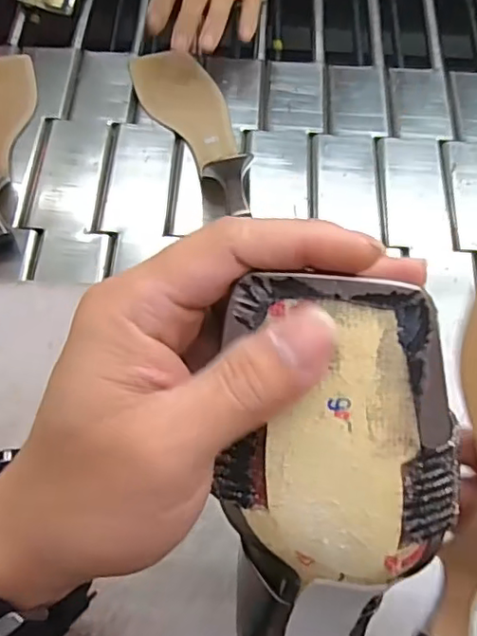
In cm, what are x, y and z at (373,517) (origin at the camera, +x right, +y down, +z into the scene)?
(4.5, 6.7, 19.8)

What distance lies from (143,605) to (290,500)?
7.88 inches

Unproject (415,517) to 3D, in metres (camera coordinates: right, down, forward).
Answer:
(0.060, 0.067, 0.198)

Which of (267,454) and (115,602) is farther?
(115,602)

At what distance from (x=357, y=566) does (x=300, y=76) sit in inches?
20.23

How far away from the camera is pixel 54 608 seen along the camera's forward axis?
0.205 m

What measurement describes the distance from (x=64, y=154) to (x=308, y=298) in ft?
1.405

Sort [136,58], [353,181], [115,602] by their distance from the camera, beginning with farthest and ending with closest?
1. [136,58]
2. [353,181]
3. [115,602]

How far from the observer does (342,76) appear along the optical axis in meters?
0.599

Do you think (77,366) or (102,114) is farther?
(102,114)

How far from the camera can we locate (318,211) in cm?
52.9

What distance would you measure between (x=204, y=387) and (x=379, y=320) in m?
0.059

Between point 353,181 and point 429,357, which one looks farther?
point 353,181

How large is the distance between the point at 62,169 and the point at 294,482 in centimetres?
42.8

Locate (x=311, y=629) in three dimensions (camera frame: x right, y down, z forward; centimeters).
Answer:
(3.2, 13.6, 25.9)

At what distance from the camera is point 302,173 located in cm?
54.4

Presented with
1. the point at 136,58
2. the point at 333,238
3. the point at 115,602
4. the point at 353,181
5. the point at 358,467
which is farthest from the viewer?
the point at 136,58

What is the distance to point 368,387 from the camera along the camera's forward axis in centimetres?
18.5

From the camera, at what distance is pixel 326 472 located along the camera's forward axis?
19.3 cm

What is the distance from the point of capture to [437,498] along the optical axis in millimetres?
196

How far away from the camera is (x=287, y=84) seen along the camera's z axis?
0.589 metres

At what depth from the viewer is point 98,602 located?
13.59 inches

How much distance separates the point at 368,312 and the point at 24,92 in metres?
0.512
